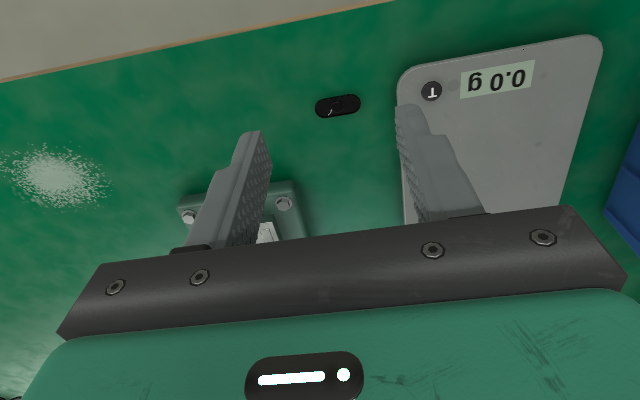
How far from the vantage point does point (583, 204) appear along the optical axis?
416 millimetres

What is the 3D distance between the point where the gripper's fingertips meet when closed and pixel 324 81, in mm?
186

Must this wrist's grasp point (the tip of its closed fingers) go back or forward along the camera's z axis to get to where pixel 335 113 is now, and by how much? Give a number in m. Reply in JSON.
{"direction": "forward", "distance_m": 0.184}

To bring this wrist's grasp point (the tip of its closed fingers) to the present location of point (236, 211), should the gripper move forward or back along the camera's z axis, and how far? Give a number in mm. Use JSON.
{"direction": "back", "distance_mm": 45}

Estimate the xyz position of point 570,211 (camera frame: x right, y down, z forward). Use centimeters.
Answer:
(5.1, 0.2, 7.2)

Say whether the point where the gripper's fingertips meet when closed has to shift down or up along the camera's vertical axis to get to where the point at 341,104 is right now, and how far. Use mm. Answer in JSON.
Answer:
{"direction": "up", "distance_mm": 63}

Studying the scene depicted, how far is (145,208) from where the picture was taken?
430 millimetres

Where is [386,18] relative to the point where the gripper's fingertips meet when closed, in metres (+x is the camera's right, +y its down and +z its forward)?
(0.051, -0.123, 0.133)

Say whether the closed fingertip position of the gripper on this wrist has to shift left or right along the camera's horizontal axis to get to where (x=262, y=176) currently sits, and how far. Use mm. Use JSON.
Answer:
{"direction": "left", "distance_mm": 29}

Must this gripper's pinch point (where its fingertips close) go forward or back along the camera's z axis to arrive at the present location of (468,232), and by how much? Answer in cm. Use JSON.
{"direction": "back", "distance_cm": 8.9}

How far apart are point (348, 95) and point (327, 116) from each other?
0.029 m

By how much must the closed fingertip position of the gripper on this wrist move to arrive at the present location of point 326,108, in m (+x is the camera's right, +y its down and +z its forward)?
(0.002, -0.060, 0.181)

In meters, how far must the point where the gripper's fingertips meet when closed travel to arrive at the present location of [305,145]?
0.213

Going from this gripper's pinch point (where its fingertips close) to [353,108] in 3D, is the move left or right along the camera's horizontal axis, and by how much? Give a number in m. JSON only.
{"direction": "right", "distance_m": 0.028}

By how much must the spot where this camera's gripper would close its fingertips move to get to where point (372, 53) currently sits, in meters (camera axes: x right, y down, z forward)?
(0.042, -0.101, 0.151)

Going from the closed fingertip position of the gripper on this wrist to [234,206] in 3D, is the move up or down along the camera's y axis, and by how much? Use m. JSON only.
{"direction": "down", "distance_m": 0.031}

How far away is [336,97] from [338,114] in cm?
1.8

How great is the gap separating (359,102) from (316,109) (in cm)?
4.2

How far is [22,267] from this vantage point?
1.649 ft

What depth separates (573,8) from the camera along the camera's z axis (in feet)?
0.947
